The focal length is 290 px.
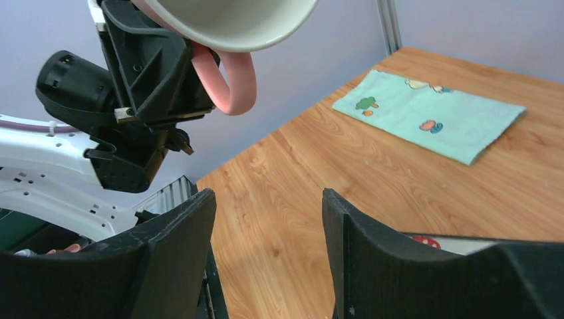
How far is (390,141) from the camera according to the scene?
0.580 metres

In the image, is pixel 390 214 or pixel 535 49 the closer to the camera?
pixel 390 214

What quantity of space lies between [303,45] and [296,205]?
1.423 feet

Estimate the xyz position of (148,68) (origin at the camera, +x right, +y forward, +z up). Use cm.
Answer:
(-8.9, 19.4, 6.1)

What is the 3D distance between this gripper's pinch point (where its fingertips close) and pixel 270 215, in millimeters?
440

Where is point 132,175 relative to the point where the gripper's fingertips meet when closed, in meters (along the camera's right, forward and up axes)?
(-0.162, 0.177, 0.000)

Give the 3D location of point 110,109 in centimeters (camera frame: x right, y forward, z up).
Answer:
(-16.5, 27.8, 4.7)

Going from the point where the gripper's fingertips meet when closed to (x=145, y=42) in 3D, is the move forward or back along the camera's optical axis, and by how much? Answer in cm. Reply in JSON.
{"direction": "forward", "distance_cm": 5.2}

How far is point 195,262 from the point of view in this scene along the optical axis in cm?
11.3

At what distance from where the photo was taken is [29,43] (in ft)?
1.794

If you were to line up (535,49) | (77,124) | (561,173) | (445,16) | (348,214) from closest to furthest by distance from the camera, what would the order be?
1. (348,214)
2. (77,124)
3. (561,173)
4. (535,49)
5. (445,16)

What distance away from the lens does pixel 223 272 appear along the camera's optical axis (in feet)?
1.732

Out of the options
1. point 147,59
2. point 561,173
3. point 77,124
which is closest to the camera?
point 147,59

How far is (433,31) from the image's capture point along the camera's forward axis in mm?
697

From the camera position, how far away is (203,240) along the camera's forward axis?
125 mm

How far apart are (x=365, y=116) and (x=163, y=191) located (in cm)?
57.9

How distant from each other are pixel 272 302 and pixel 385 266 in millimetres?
440

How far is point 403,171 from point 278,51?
43.6cm

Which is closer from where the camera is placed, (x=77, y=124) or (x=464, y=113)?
(x=77, y=124)

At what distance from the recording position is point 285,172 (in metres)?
0.650

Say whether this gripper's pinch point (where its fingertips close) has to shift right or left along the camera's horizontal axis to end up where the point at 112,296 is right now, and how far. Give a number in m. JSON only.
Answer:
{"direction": "left", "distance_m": 0.029}

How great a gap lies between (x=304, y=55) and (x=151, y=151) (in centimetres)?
55.6

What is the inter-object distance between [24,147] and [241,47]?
1.161 feet

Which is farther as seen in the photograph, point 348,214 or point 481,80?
point 481,80

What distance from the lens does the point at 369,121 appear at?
640 mm

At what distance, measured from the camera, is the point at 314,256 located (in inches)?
18.63

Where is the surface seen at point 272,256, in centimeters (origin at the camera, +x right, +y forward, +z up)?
(-1.3, 50.8, -17.5)
